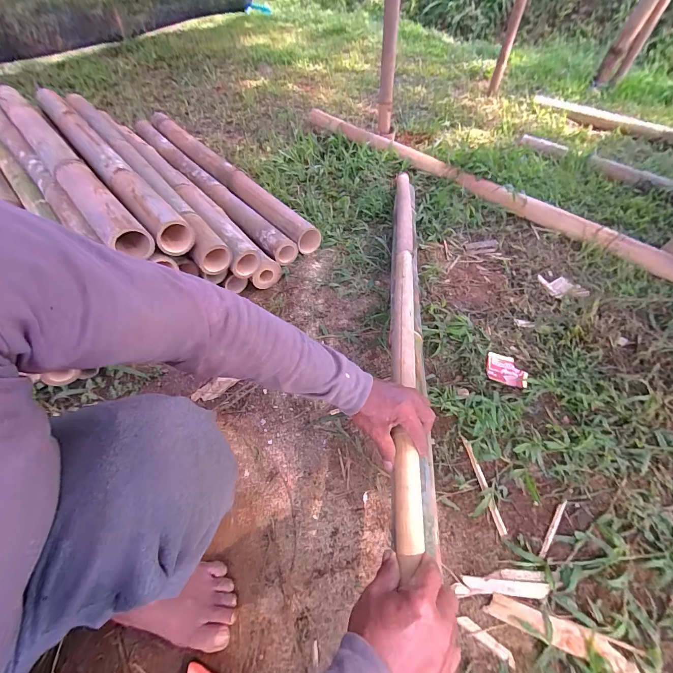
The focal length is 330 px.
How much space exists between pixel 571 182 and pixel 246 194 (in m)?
1.22

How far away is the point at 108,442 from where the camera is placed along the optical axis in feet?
0.84

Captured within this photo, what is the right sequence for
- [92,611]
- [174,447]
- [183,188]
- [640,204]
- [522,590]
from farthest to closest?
[640,204] > [183,188] > [522,590] > [92,611] > [174,447]

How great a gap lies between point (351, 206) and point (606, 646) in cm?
118.8

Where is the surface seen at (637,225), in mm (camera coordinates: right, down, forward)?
(1028, -380, 1125)

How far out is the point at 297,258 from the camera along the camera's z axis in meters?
0.99

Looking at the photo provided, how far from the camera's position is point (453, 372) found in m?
0.74

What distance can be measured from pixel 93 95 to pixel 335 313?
2408 millimetres

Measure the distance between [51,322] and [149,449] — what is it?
112 mm

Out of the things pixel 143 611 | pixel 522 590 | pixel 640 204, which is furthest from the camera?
pixel 640 204

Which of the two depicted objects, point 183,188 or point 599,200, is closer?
point 183,188

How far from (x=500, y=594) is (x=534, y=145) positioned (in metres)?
1.58

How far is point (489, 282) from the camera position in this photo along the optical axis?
929 millimetres

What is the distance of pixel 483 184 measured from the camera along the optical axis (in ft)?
3.75

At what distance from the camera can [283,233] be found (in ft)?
3.25

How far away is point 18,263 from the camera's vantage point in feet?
0.62

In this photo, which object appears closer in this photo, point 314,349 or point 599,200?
point 314,349

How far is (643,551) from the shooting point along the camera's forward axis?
532mm

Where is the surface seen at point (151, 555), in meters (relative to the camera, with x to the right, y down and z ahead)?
(-0.145, 0.172, 0.259)

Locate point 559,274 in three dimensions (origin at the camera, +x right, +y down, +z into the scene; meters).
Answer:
(0.637, -0.178, 0.940)

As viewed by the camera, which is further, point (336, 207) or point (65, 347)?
point (336, 207)

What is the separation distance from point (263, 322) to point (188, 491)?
18.6 centimetres

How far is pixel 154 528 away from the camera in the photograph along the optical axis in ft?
0.83
